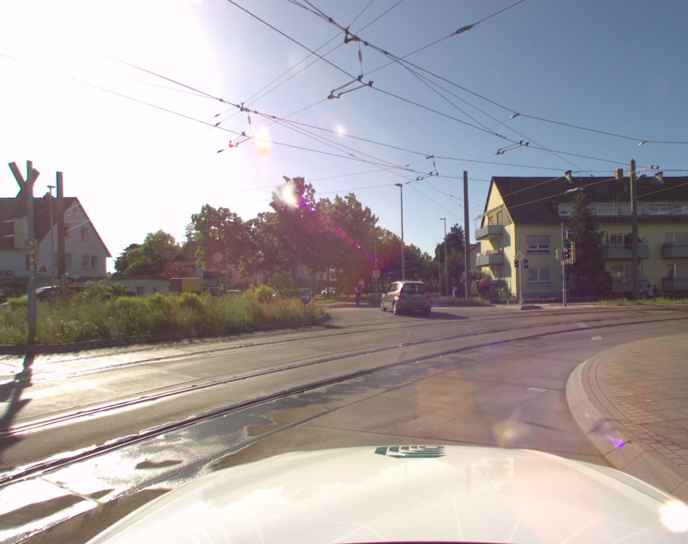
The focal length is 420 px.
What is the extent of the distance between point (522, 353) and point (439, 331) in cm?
409

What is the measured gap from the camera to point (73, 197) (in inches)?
1790

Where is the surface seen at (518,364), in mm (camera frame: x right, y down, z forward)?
(3197, 1660, 7266)

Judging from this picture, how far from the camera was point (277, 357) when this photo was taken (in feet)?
29.7

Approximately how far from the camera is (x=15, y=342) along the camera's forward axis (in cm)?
1130

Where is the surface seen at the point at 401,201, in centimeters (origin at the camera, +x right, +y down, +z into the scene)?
(443, -502, 3072)

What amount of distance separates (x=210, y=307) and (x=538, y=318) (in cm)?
1195

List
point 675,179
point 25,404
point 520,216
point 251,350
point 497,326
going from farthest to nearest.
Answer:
point 675,179, point 520,216, point 497,326, point 251,350, point 25,404

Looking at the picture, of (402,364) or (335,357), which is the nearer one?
(402,364)

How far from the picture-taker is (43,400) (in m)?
6.39

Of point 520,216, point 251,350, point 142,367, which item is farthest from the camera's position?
point 520,216

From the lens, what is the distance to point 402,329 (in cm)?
1328

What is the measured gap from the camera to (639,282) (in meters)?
27.5

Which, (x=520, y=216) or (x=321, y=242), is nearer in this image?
(x=520, y=216)

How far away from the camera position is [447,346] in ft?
31.7

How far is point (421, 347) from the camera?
9.50 m

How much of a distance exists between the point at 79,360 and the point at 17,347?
6.82ft

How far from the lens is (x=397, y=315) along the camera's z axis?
1865 centimetres

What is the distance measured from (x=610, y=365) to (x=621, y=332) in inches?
233

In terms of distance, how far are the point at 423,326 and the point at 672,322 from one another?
8301mm

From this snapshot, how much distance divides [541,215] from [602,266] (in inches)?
288

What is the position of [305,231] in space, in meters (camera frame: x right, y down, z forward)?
(-3.71, -4.25, 46.35)

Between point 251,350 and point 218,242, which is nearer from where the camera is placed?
point 251,350
